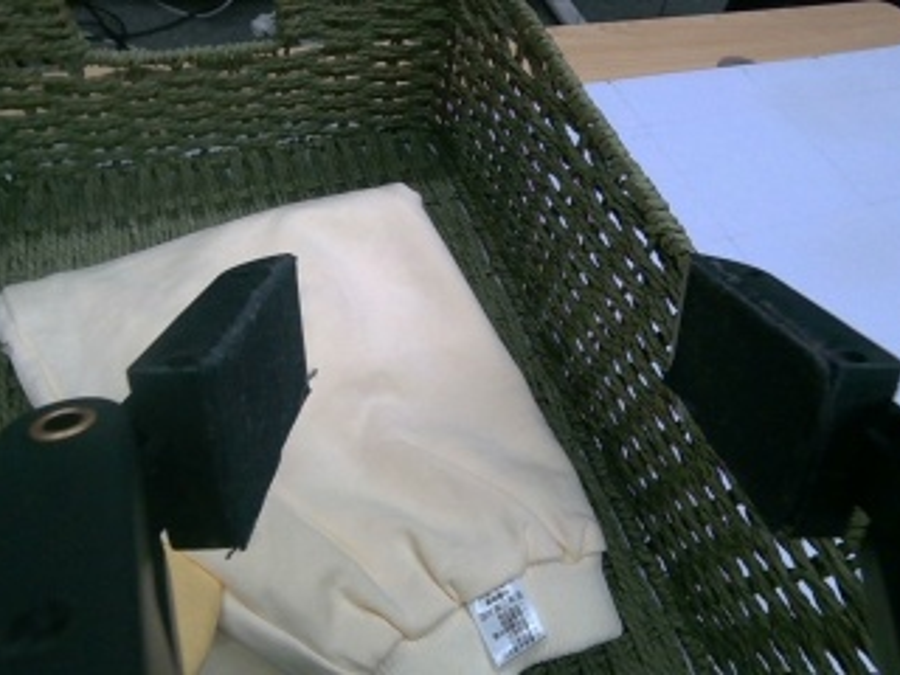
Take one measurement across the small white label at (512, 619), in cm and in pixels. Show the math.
True size ≈ 1.8 cm
Edge pixels: (481, 635), (532, 610)
Apparent size = √((532 - 481)² + (635 - 610)²) = 57 px
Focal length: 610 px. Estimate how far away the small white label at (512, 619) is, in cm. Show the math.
Depth = focal length × true size / apparent size = 610 × 1.8 / 57 = 19.3 cm
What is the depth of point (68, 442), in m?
0.07
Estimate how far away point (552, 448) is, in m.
0.23
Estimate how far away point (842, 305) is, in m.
0.35
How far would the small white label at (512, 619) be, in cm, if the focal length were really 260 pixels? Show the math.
Depth = focal length × true size / apparent size = 260 × 1.8 / 57 = 8.2 cm
